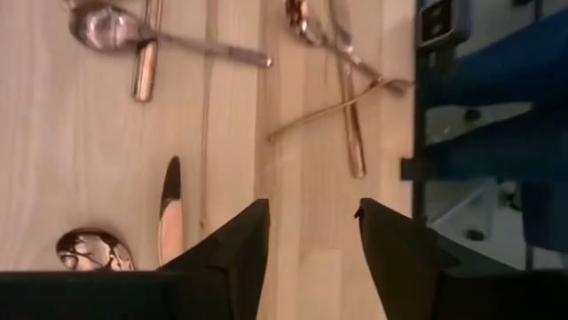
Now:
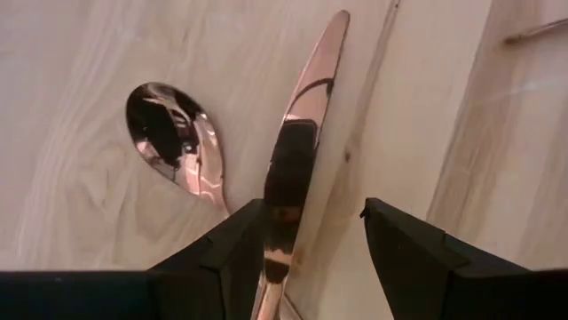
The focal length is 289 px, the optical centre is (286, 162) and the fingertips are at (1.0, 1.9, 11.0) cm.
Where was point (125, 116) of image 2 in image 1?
[56, 255]
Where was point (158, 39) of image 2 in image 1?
[56, 194]
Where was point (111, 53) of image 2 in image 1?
[22, 214]
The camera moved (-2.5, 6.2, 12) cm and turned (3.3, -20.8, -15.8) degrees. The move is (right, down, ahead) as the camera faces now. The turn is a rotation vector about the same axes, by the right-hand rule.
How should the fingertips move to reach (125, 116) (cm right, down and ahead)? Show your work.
In image 1: (56, 255)
Lens distortion: small
With the camera's turn undone = (56, 255) rotated by (-3.3, 20.8, 15.8) degrees = (177, 212)
Disparity in y = 212 - 116 = 96 px
Pixels from centre = 212 - 162 = 50 px
Depth = (focal length * move down - pixels from centre * move ahead) / disparity = (289 * 6.2 - 50 * 12) / 96 = (1791.8 - 600) / 96 = 1191.8 / 96 = 12.4 cm
Right of the camera = (x - centre x) * depth / focal length = (125 - 286) * 12.4 / 289 = -6.9 cm
Down from the camera = (y - centre y) * depth / focal length = (116 - 162) * 12.4 / 289 = -2.0 cm
Offset = (right, down, depth) - fingertips = (-6.9, -2.0, 12.4) - (1.0, 1.9, 11.0) = (-7.9, -3.9, 1.4) cm
Between the fingers? no
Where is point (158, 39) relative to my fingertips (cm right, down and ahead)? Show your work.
In image 1: (56, 194)
Lens distortion: small
With the camera's turn undone = (56, 194) rotated by (-3.3, 20.8, 15.8) degrees = (190, 164)
Disparity in y = 164 - 39 = 125 px
Pixels from centre = 164 - 162 = 2 px
Depth = (focal length * move down - pixels from centre * move ahead) / disparity = (289 * 6.2 - 2 * 12) / 125 = (1791.8 - 24) / 125 = 1767.8 / 125 = 14.1 cm
Right of the camera = (x - centre x) * depth / focal length = (158 - 286) * 14.1 / 289 = -6.2 cm
Down from the camera = (y - centre y) * depth / focal length = (39 - 162) * 14.1 / 289 = -6.0 cm
Offset = (right, down, depth) - fingertips = (-6.2, -6.0, 14.1) - (1.0, 1.9, 11.0) = (-7.2, -7.9, 3.1) cm
Between the fingers? no
